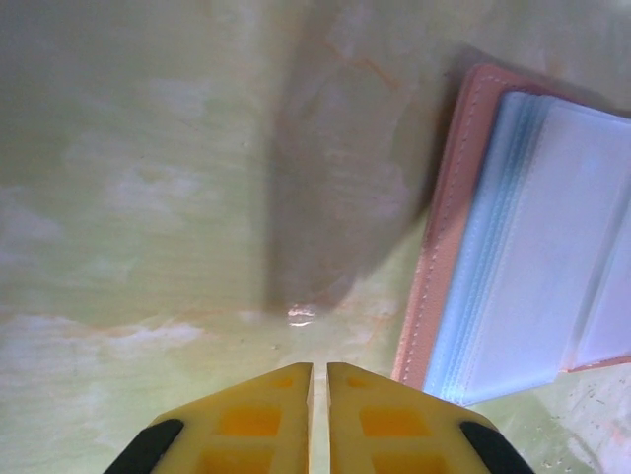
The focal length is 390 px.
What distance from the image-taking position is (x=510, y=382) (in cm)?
13.4

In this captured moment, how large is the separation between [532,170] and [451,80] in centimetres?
3.3

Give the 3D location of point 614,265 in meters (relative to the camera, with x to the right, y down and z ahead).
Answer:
(0.115, 0.011, 0.148)

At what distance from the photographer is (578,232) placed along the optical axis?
0.407 ft

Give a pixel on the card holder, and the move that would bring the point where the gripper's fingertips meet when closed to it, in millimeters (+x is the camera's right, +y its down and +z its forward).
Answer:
[532,257], offset (65, -24, 21)

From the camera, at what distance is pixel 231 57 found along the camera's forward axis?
0.235ft

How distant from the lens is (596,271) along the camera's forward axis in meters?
0.141

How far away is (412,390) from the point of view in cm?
7.5

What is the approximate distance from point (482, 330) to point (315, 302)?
0.184 feet

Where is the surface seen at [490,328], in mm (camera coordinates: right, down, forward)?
(54, 28, 119)

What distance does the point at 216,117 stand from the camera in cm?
7.4

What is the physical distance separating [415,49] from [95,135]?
0.071 meters

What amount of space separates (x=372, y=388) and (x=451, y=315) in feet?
0.157

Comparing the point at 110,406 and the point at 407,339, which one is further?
the point at 407,339

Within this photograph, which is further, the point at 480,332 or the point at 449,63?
the point at 480,332

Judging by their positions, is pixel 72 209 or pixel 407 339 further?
pixel 407 339

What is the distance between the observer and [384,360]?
12.0 centimetres

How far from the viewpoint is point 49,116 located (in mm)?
61
